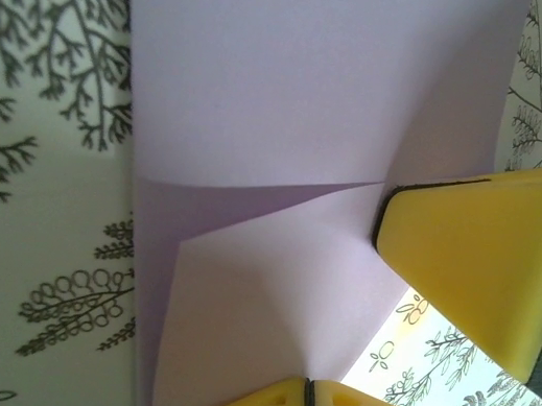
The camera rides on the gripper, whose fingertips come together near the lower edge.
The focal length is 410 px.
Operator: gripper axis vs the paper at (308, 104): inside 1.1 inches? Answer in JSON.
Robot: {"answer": false}
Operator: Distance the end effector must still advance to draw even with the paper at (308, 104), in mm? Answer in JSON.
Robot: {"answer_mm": 6}
